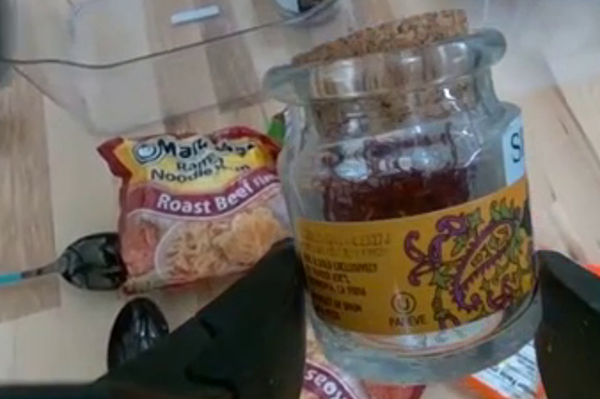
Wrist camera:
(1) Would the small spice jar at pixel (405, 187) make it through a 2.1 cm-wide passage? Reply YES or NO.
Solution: NO
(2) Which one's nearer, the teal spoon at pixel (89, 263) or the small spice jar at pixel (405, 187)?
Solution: the small spice jar
